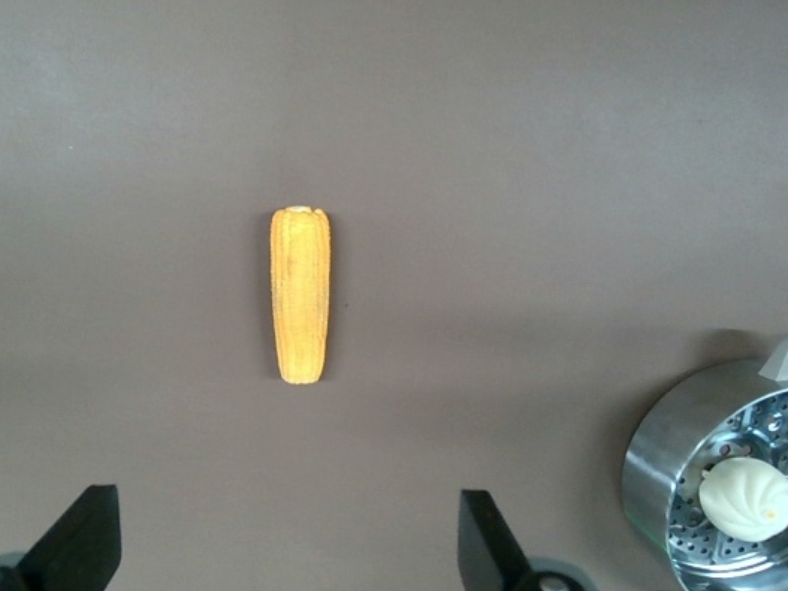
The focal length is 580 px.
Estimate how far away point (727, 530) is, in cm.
55.8
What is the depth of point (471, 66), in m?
0.50
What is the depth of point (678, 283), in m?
0.54
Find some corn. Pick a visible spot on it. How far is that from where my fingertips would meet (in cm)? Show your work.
Where the fingertips would meet: pixel (294, 503), depth: about 16.4 cm
Corn: pixel (301, 229), depth: about 47.9 cm
Ahead = object depth - fingertip depth = 47.9 - 16.4 = 31.5 cm
Right of the fingertips: about -1.5 cm
Down from the fingertips: about -11.2 cm
Total distance = sqrt(ahead^2 + right^2 + down^2) = sqrt(31.5^2 + (-1.5)^2 + (-11.2)^2) = 33.5 cm
